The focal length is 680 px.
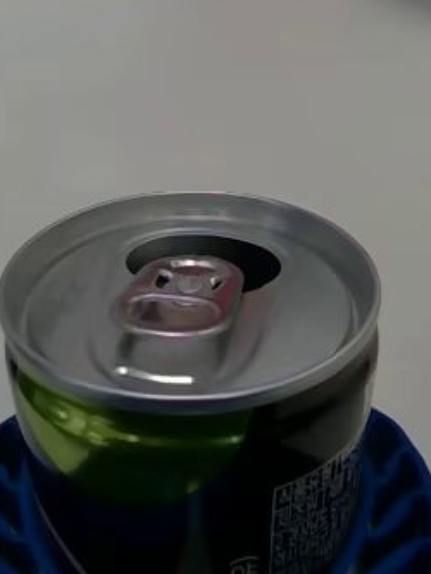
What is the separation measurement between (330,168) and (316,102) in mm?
49

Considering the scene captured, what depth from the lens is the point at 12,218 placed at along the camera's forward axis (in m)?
0.265

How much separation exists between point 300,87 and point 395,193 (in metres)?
0.085

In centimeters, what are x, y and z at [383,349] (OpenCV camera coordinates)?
(5.3, 1.9, 21.9)

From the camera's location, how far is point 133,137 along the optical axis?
29.7 cm

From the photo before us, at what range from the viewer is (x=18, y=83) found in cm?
33.1

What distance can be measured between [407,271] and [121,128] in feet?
0.466

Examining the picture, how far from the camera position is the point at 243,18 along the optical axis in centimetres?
36.9

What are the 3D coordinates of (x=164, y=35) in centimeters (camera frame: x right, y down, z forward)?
(-2.8, -13.8, 35.8)

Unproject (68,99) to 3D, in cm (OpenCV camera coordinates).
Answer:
(-7.2, -9.1, 32.0)

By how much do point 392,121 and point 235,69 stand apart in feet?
0.277

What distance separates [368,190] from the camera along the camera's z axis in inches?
10.58

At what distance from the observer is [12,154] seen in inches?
11.48

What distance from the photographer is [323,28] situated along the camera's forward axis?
0.358 metres

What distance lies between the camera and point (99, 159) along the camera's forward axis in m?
0.287

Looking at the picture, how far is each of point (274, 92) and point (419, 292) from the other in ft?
0.436

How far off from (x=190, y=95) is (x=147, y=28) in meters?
0.076

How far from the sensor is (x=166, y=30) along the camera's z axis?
0.363 metres
